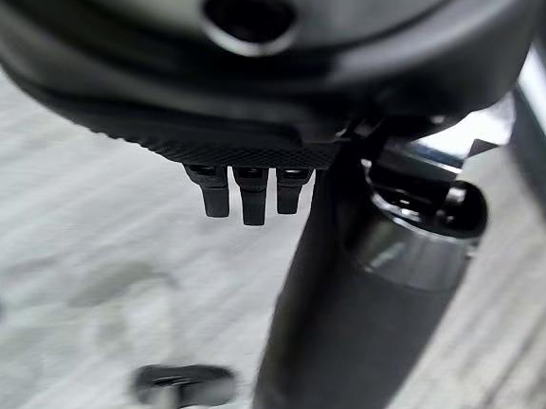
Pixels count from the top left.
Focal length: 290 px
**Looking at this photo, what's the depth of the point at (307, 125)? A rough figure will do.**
6 centimeters

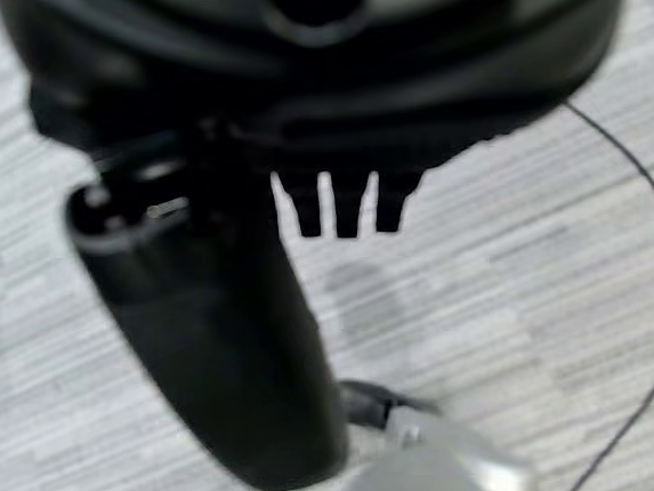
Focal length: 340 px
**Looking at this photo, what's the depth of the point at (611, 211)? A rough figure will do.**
53 centimeters

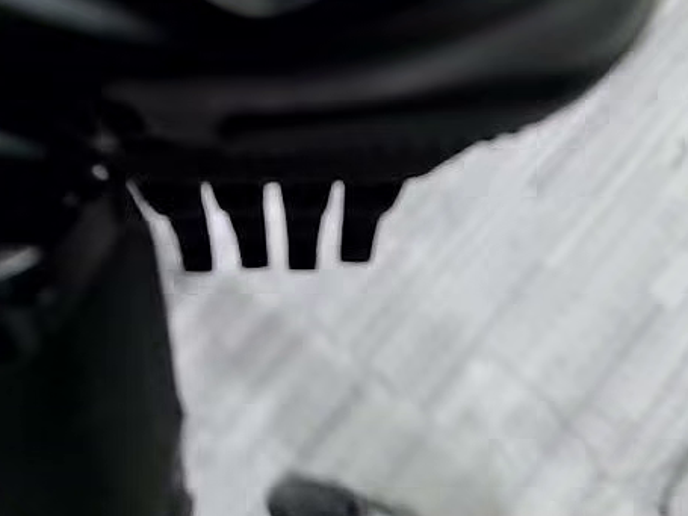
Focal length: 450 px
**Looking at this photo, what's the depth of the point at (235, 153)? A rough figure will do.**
7 centimeters

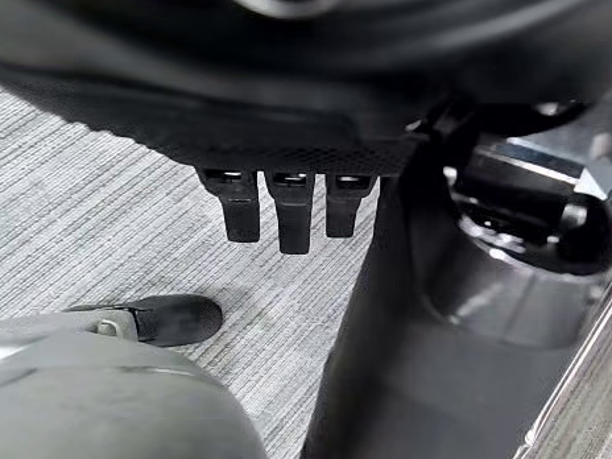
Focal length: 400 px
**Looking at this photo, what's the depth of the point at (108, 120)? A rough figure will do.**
7 centimeters

